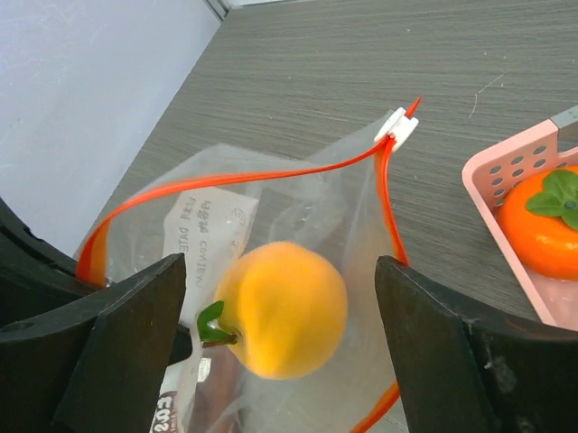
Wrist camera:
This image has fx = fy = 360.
The pink lattice basket at pixel column 501, row 171 lies to the gripper's right.
Moving straight along its axis, the tool tip reaches the level of the pink lattice basket at pixel column 501, row 171 after 11 cm.
Moving straight along its axis, the tool tip reaches the level of the orange fruit at pixel column 540, row 221 after 6 cm.
